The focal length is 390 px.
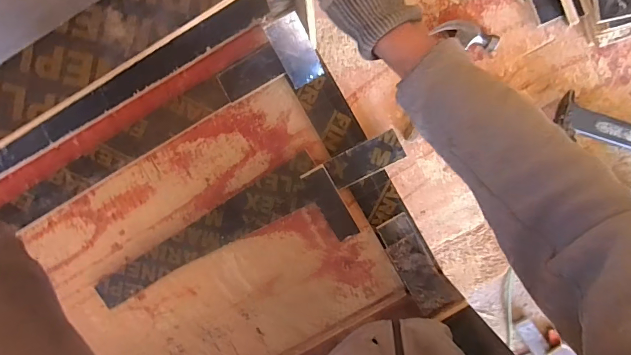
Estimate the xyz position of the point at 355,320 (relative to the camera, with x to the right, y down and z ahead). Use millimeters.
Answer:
(80, 285, 778)

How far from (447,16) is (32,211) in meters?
0.893

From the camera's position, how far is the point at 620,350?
0.233m

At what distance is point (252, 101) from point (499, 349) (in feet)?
1.927

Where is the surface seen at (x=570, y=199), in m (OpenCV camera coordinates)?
(0.193, 0.016, 0.296)

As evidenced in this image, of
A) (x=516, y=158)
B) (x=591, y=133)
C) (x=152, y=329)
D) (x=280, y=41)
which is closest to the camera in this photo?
(x=516, y=158)

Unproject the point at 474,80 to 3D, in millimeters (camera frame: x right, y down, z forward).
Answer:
(133, -81, 328)

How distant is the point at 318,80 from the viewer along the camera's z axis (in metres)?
0.752

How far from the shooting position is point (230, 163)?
78.1 centimetres

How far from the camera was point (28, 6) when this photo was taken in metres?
0.600

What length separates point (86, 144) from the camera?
2.550ft

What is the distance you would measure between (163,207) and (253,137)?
233mm

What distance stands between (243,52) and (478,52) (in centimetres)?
45.6

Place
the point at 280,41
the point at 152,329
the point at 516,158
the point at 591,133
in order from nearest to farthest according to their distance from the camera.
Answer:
the point at 516,158 < the point at 280,41 < the point at 591,133 < the point at 152,329

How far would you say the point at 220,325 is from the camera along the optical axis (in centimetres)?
80.3

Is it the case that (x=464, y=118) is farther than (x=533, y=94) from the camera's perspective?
No

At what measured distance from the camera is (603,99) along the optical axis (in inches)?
30.12

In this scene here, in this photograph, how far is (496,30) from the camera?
74.8 centimetres

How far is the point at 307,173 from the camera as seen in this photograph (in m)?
0.728

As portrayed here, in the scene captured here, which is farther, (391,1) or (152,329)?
(152,329)

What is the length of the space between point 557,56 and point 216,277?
799mm

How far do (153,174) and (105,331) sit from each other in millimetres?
344

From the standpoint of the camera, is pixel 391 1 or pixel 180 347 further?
pixel 180 347
